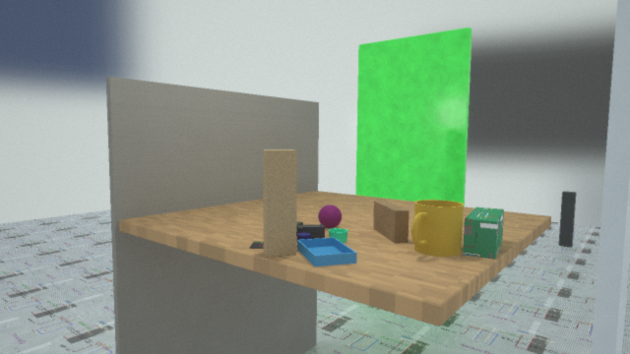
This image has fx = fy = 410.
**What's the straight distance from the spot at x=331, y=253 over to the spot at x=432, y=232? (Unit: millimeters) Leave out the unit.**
190

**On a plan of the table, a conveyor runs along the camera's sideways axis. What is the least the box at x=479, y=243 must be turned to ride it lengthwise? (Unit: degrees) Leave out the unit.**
61

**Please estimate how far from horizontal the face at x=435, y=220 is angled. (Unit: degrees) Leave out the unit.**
89

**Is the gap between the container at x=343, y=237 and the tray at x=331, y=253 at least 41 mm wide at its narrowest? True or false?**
False

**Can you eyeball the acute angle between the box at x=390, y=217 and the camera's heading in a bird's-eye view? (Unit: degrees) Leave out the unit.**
10

